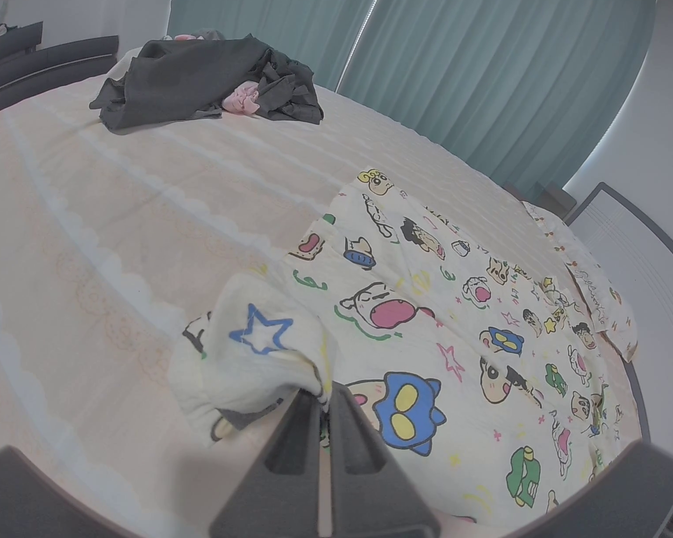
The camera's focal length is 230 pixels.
the spot at pixel (x=164, y=354) vs the spot at pixel (x=507, y=331) farther: the spot at pixel (x=507, y=331)
direct distance the spot at pixel (x=452, y=277)–the spot at pixel (x=137, y=175): 32 centimetres
further back: the spot at pixel (x=460, y=438) or the spot at pixel (x=509, y=161): the spot at pixel (x=509, y=161)
less depth (the spot at pixel (x=137, y=175) vs the spot at pixel (x=233, y=79)): the spot at pixel (x=137, y=175)
depth of the spot at pixel (x=452, y=277): 22 centimetres
